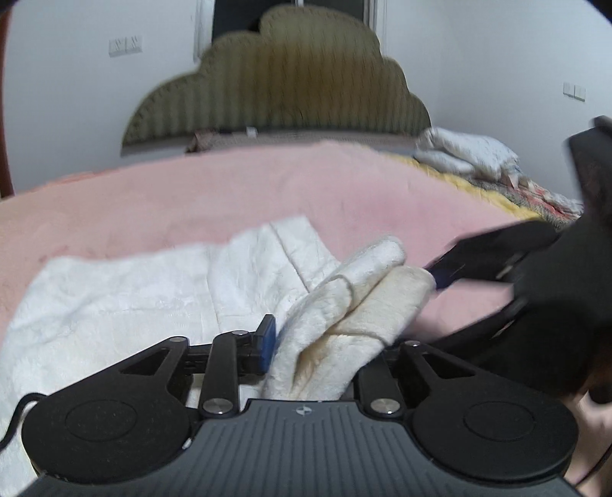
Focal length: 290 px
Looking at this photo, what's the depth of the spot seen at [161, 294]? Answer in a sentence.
The camera is 18.2 centimetres from the spot seen at [161, 294].
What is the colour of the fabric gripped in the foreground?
The gripped fabric is white.
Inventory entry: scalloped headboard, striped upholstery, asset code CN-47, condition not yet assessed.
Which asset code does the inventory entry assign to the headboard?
CN-47
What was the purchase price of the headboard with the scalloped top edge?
The photo cannot show its price.
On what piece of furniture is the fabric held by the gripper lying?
On a bed.
